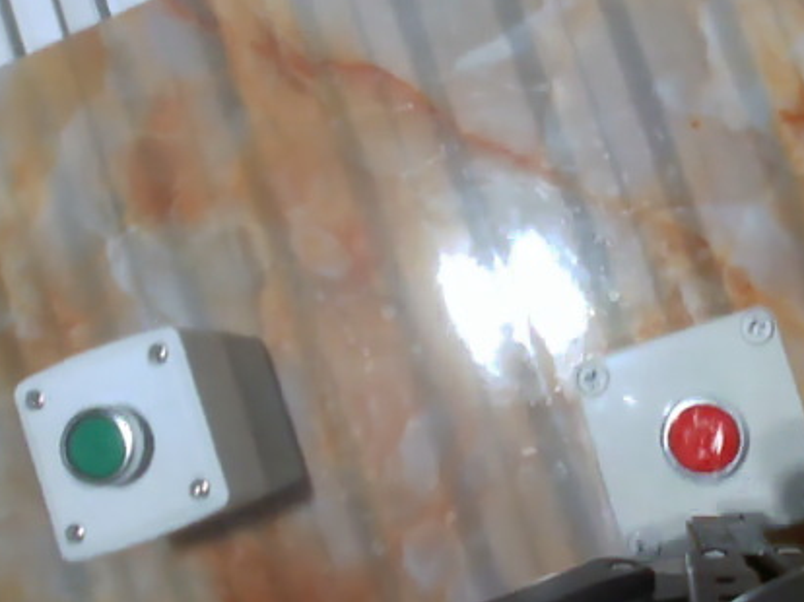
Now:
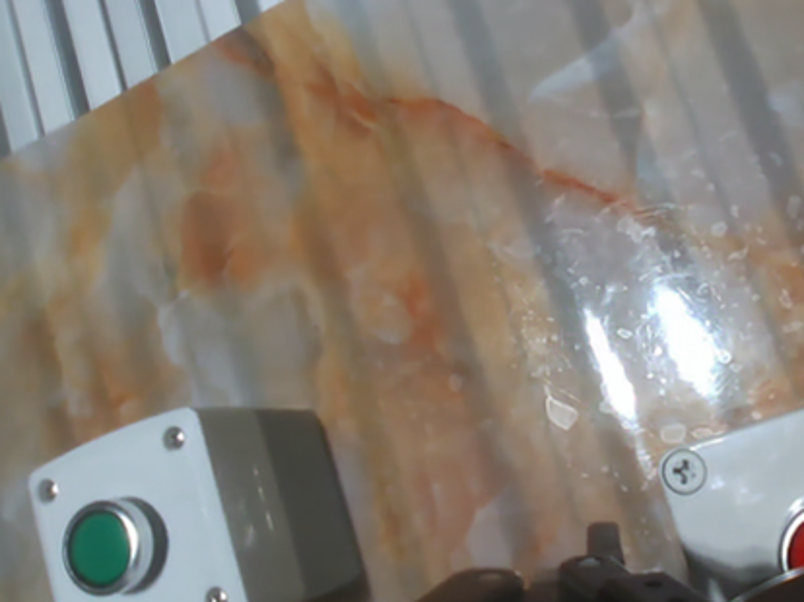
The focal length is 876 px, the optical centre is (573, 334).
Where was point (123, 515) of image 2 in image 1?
[118, 419]
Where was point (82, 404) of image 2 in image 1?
[31, 328]
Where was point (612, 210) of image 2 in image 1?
[525, 170]
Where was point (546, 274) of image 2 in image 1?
[469, 222]
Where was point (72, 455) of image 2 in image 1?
[59, 368]
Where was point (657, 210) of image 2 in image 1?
[562, 173]
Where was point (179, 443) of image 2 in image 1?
[162, 359]
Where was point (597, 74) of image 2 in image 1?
[513, 53]
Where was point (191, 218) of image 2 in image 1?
[136, 159]
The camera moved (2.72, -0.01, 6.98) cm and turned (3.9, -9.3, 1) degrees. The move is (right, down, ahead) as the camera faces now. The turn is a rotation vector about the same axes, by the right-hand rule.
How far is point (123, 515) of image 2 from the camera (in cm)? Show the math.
Match in image 1: (118, 419)
Lens distortion: small
Without the rotation = (118, 419) rotated by (-3.9, 9.3, -1) degrees = (285, 478)
Disparity in x = 285 - 123 = 162 px
Pixels from centre = 285 - 573 = -288 px
Depth = (focal length · move right - pixels from centre · move ahead) / disparity = (876 · 2.72 - (-288) · 6.98) / 162 = (2382.72 - (-2010.24)) / 162 = 4392.96 / 162 = 27.1 cm
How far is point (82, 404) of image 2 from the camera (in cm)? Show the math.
Match in image 1: (31, 328)
Lens distortion: small
Without the rotation = (31, 328) rotated by (-3.9, 9.3, -1) degrees = (211, 393)
Disparity in x = 211 - 82 = 129 px
Pixels from centre = 211 - 573 = -362 px
Depth = (focal length · move right - pixels from centre · move ahead) / disparity = (876 · 2.72 - (-362) · 6.98) / 129 = (2382.72 - (-2526.76)) / 129 = 4909.48 / 129 = 38.1 cm
